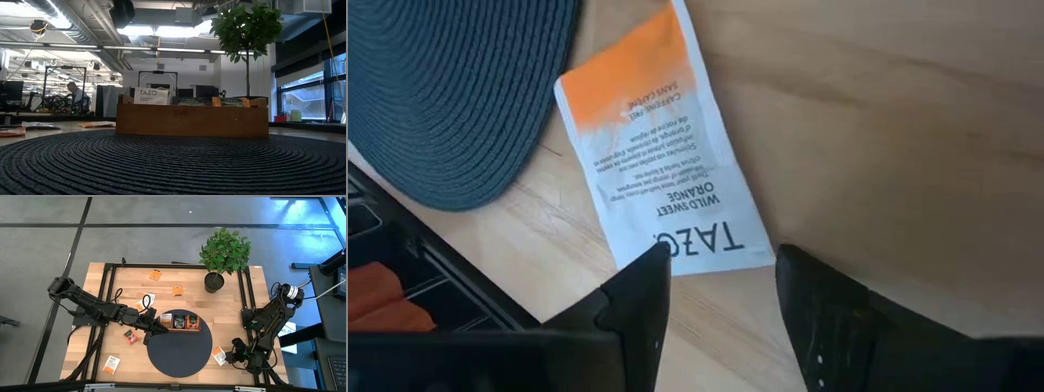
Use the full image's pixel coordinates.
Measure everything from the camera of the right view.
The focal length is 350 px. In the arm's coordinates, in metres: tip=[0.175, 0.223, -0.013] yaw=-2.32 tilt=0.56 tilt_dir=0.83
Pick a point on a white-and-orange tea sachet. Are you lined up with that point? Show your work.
White-and-orange tea sachet: pixel (658, 164)
Going straight down, the gripper lands at: (728, 256)
Gap right in the picture ≈ -0.021 m
Gap up in the picture ≈ 0.028 m
Picture right, in the arm's axes = (cos(yaw), sin(yaw)) = (cos(-2.32), sin(-2.32)) = (-0.681, -0.732)
Picture up, in the arm's axes = (-sin(yaw), cos(yaw)) = (0.732, -0.681)
Move = gap right × picture right + gap up × picture up = -0.021 × (-0.681, -0.732) + 0.028 × (0.732, -0.681) = (0.035, -0.004) m
Goal = tip + move = (0.175, 0.223) + (0.035, -0.004) = (0.210, 0.219) m
Length of the move = √(0.035² + (-0.004)²) = 0.035 m
Lined up (within 0.02 m)? 0.035 ≥ 0.02, so no
